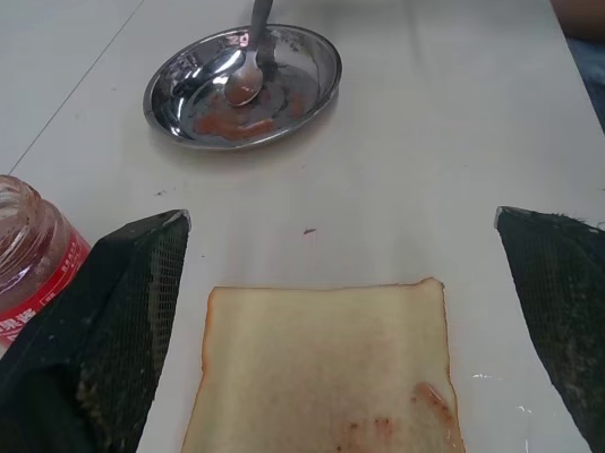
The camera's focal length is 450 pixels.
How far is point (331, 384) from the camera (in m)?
0.179
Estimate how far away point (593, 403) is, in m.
0.069
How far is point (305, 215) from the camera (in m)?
0.252
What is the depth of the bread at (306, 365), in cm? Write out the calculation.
Physical span: about 10.2 cm
Endpoints: (203, 365), (448, 365)
Apparent span = 448 - 203 = 245 px
Distance from the camera = focal length * physical span / apparent span = 450 * 10.2 / 245 = 18.7 cm
